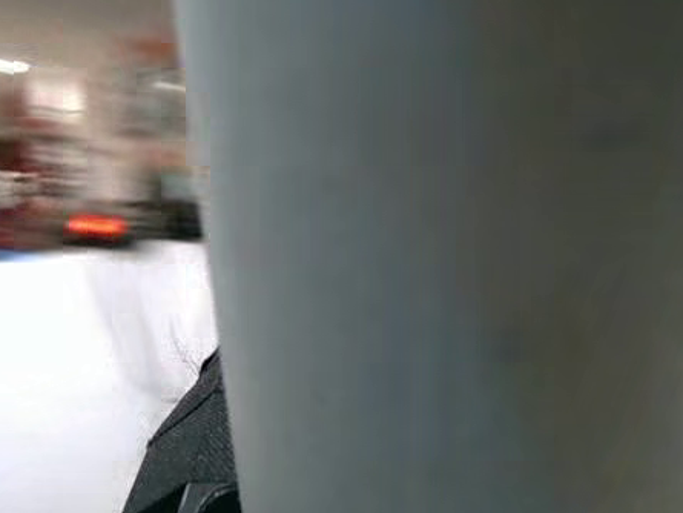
<question>Tell me how far into the scene the surface at column 280, row 63 sits, measured from the camera. Use cm.</question>
<answer>Roughly 4.3cm.</answer>
<question>From this vantage point, how far off is the surface at column 295, row 91 (cm)?</question>
<answer>Roughly 4.3cm.</answer>
<question>how about the surface at column 600, row 119, is it farther than 2.2cm from the camera
True or false?</question>
<answer>True.</answer>
<question>Estimate, in the real 3D scene, the distance from the surface at column 295, row 91 to the surface at column 201, row 483. Use cm.</question>
<answer>Roughly 4.5cm.</answer>
<question>distance from camera to the surface at column 648, row 13 (cm)?</question>
<answer>Roughly 3.7cm.</answer>
<question>Now determine: the surface at column 590, row 337 or the surface at column 201, row 483, which is farther from the camera?</question>
<answer>The surface at column 201, row 483.</answer>
<question>Does the surface at column 168, row 461 fall at a range of less than 15cm from the camera? True or false?</question>
<answer>True.</answer>
<question>Estimate how far the surface at column 600, row 119 lies from the surface at column 280, row 63 in the physical scene. Use cm.</question>
<answer>Roughly 2.2cm.</answer>
